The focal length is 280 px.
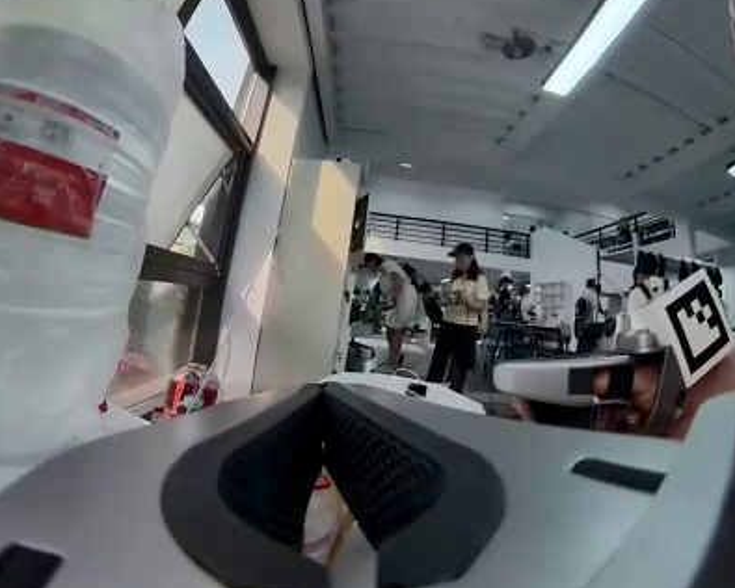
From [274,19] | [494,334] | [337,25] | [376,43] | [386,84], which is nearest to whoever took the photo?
[274,19]

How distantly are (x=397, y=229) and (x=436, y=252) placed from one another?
2.251 ft

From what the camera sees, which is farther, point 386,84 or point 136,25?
point 386,84

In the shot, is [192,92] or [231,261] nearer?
[192,92]

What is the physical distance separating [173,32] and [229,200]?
1.422 metres

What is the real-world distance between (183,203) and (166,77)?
1.233m

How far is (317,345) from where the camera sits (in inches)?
59.08

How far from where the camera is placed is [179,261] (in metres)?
1.026

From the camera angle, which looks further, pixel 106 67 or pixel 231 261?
pixel 231 261

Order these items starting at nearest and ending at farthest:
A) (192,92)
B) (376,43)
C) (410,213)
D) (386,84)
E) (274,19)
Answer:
(192,92)
(274,19)
(376,43)
(386,84)
(410,213)

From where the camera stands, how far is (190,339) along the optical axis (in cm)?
143.6

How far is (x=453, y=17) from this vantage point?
51.65 inches

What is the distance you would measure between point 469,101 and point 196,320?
280.2 centimetres

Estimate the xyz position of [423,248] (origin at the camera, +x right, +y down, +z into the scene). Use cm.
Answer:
(85.6, -68.0, 424.9)

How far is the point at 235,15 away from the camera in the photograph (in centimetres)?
98.8

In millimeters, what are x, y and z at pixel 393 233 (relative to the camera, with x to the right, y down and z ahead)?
(406, -908, 4208)

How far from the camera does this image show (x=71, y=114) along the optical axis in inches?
4.42

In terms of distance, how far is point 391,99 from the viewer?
2248 mm

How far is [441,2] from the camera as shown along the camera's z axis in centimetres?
120.7

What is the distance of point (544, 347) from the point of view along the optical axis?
3.685 m

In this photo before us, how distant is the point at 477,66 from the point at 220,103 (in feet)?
6.316

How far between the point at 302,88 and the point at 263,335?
5.358 feet

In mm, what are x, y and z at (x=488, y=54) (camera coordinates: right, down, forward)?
(974, -1708, 1596)
